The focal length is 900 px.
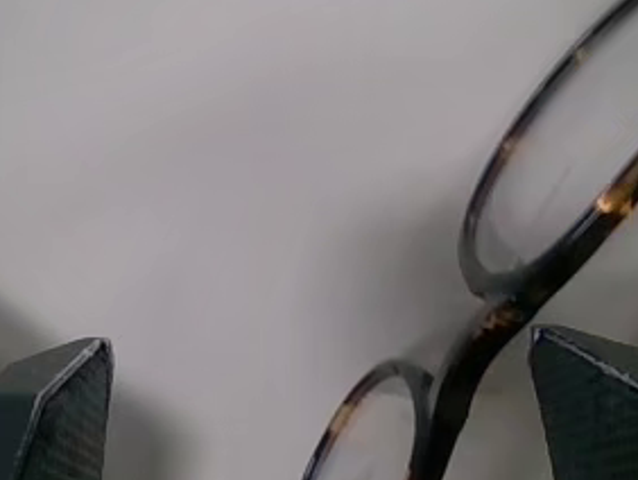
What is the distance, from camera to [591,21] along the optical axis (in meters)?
0.139

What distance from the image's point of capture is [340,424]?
14.9 cm

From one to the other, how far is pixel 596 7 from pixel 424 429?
0.070 meters

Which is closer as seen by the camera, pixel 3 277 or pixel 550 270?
pixel 550 270

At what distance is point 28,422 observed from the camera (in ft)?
0.235

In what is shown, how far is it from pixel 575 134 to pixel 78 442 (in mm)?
88

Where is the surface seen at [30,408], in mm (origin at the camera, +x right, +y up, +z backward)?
(-24, -14, -73)

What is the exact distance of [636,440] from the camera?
78 mm

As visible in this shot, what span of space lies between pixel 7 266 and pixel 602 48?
173mm

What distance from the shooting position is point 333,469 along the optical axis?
14.7cm

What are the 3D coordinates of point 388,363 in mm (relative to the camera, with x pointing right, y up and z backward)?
(11, -20, -146)

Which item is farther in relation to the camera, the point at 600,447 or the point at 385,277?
the point at 385,277

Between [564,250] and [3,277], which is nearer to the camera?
[564,250]

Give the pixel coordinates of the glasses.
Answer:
[501, 315]

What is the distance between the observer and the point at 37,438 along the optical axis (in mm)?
71

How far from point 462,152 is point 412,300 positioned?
0.025 meters

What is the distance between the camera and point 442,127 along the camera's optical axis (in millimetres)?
154

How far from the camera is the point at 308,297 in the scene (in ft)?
0.535
